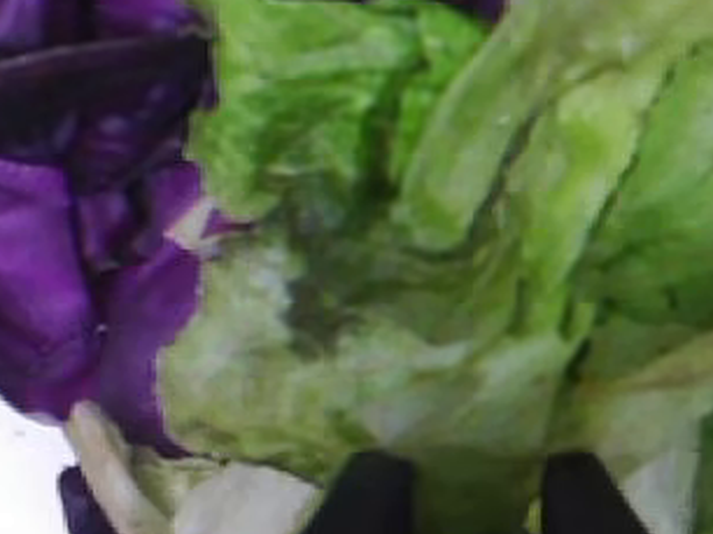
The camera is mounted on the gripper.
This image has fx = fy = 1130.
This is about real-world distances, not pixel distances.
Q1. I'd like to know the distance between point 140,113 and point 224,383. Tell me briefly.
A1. I'd say 1.6 in.

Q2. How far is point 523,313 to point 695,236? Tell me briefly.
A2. Estimated: 0.9 in.

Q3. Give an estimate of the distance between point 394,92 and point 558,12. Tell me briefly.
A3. Around 0.8 in.

